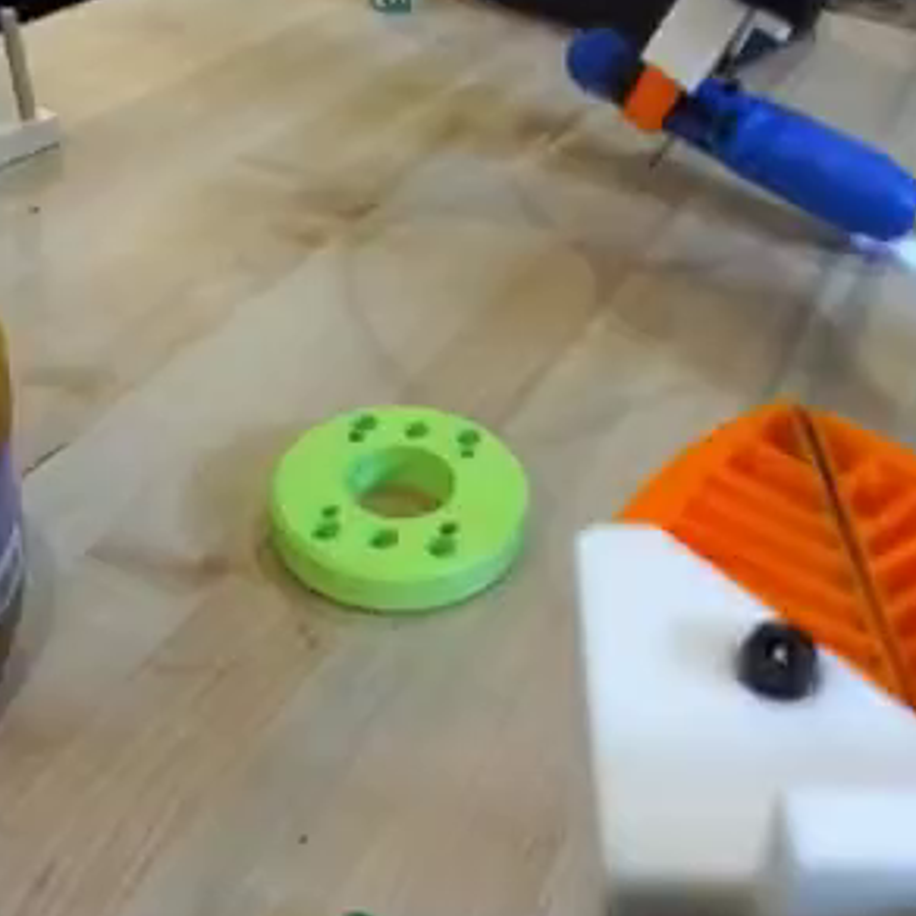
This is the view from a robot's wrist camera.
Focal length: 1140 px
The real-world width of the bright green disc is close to 84 mm.
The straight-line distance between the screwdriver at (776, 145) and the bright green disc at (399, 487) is 295 mm.
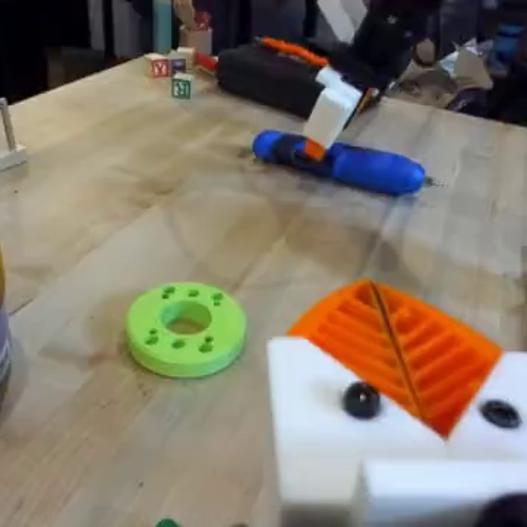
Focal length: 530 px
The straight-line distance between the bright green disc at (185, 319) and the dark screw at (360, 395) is 314 mm.
